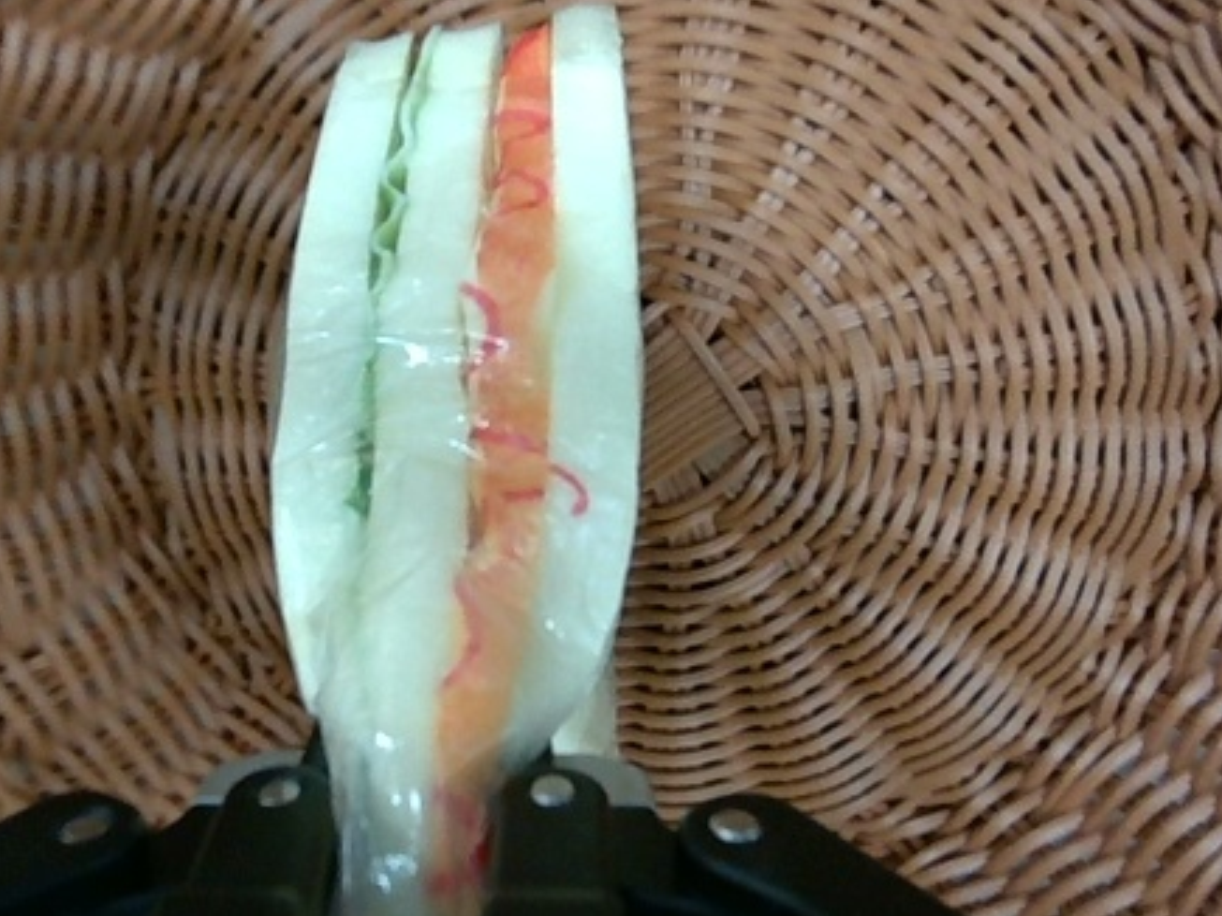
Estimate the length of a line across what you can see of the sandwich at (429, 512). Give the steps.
Physical span ~ 4.6 cm
Endpoints: (273, 512), (636, 512)
Apparent span = 636 - 273 = 363 px
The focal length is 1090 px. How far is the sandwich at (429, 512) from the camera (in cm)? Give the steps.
Distance from the camera = focal length * physical span / apparent span = 1090 * 4.6 / 363 = 13.8 cm
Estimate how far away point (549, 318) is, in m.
0.145
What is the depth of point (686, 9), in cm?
20.3
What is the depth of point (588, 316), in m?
0.146
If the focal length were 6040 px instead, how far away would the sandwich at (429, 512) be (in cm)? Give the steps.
Distance from the camera = focal length * physical span / apparent span = 6040 * 4.6 / 363 = 76.5 cm
